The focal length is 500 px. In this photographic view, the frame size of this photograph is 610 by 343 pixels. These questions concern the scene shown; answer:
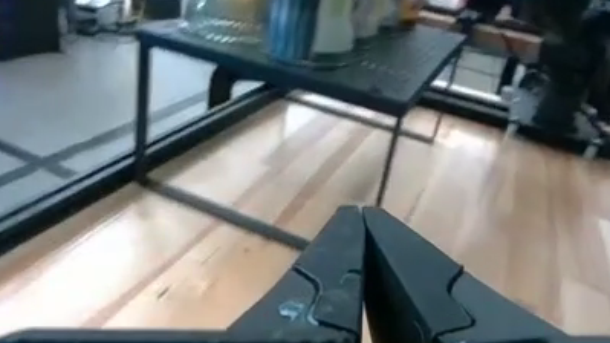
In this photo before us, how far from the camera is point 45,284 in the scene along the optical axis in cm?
31.9

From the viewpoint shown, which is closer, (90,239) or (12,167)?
(90,239)

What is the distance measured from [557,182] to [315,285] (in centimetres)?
60.7

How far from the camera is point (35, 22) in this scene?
2.969m

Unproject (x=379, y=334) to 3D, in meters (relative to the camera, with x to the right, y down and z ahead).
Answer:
(0.013, 0.028, 0.086)

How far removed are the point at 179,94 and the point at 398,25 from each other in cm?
216.3

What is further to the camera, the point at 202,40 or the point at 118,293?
the point at 202,40

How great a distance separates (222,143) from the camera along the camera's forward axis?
547mm

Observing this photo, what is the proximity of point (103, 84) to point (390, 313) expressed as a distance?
3052 millimetres

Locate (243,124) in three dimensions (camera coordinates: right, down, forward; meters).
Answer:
(-0.074, -0.057, 0.601)

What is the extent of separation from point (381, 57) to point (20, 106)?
2.488 meters

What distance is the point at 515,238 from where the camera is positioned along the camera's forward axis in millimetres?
465

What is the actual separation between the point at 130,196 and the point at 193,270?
0.108 meters

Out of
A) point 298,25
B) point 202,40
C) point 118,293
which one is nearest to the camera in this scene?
point 118,293

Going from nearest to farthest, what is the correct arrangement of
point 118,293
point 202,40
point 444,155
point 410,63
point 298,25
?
point 118,293, point 298,25, point 202,40, point 410,63, point 444,155

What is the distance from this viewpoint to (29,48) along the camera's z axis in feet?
9.806

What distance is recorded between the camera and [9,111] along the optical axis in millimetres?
2374

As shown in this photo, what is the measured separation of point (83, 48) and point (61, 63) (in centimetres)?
37.3

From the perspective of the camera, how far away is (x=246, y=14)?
0.394 m

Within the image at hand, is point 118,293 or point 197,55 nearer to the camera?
point 118,293

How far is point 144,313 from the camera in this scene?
311mm

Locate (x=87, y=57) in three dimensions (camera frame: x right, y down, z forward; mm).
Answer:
(-1434, -754, 3269)

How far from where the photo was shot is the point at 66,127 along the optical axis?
2.307 meters
